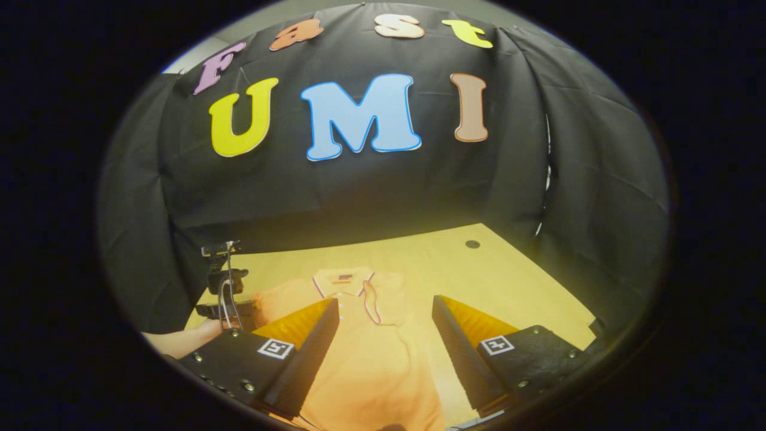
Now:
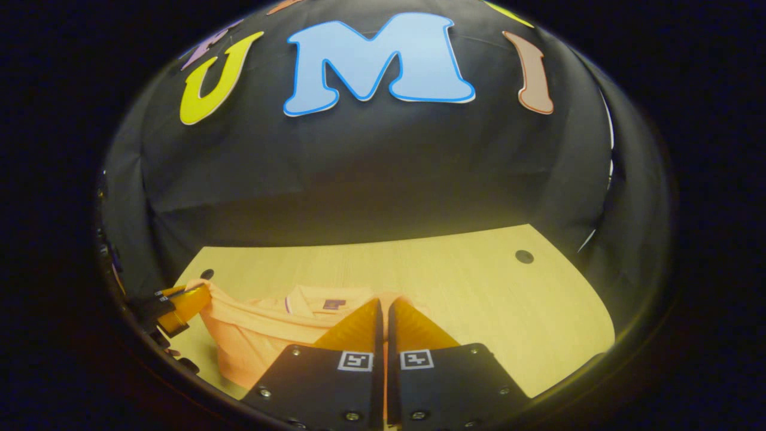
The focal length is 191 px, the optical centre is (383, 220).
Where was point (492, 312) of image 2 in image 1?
[446, 275]
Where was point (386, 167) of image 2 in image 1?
[371, 193]
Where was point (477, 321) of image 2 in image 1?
[436, 280]
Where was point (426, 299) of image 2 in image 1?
[402, 270]
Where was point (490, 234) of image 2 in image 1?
[448, 232]
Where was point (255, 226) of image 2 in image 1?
[283, 234]
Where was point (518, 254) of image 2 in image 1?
[469, 243]
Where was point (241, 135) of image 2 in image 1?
[274, 171]
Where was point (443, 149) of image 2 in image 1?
[405, 179]
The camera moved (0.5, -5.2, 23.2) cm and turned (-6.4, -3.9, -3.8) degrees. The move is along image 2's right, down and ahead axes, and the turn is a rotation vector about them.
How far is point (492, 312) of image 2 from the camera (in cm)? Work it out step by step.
Match in image 1: (446, 275)
Lens distortion: too large to triangulate
Estimated depth ≈ 25.9 cm
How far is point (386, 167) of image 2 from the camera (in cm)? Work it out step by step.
Match in image 1: (371, 193)
Lens distortion: too large to triangulate
Estimated depth ≈ 35.1 cm
